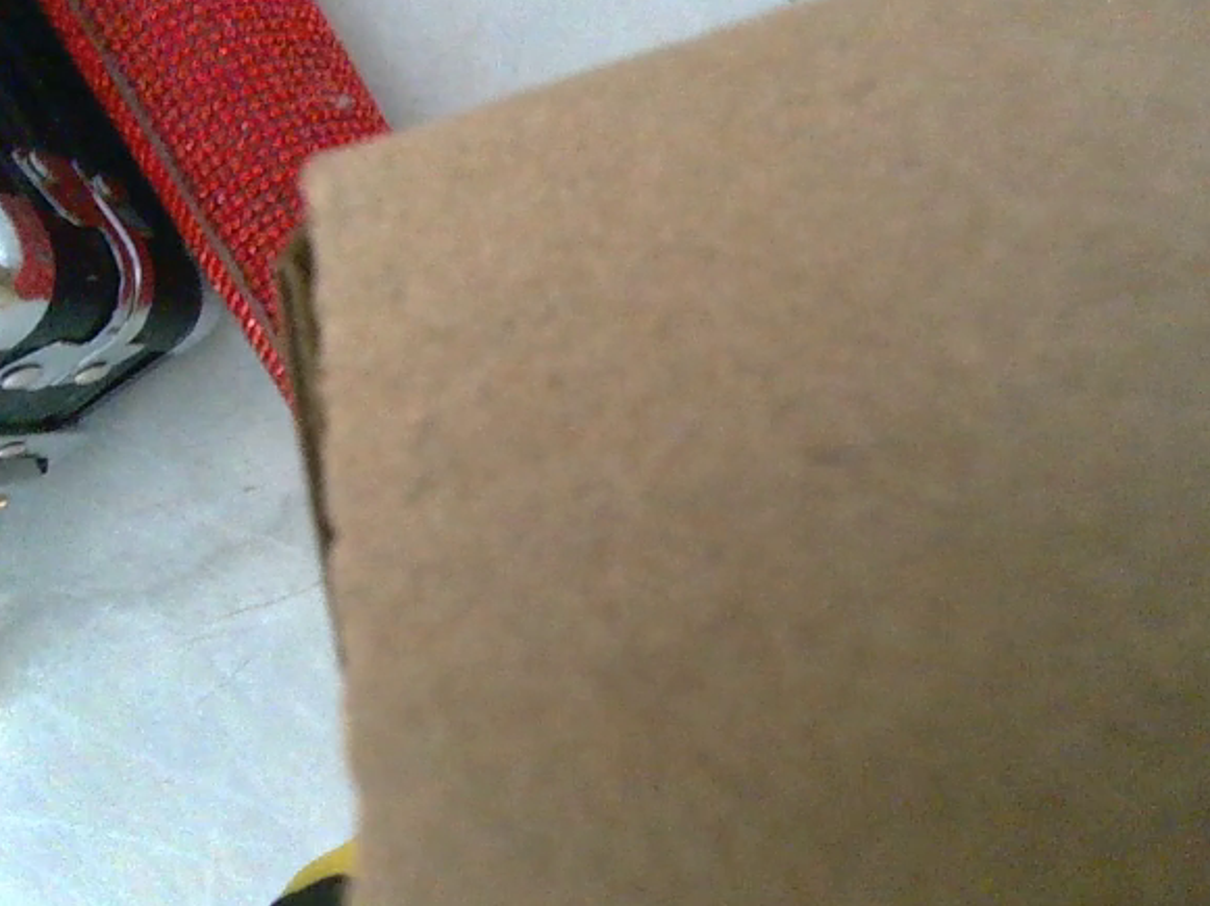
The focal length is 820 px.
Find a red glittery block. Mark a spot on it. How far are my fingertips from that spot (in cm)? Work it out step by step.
Where the fingertips would meet: at (621, 789), depth ~ 9.3 cm
Red glittery block: at (221, 76), depth ~ 12.2 cm
Forward = object depth - fingertip depth = 12.2 - 9.3 = 2.9 cm
Right of the fingertips ~ -6.0 cm
Down from the fingertips ~ -9.6 cm
Total distance = sqrt(forward**2 + right**2 + down**2) = sqrt(2.9**2 + (-6.0)**2 + (-9.6)**2) = 11.7 cm
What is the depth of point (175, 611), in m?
0.176
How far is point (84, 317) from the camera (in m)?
0.122
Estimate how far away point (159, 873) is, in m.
0.185
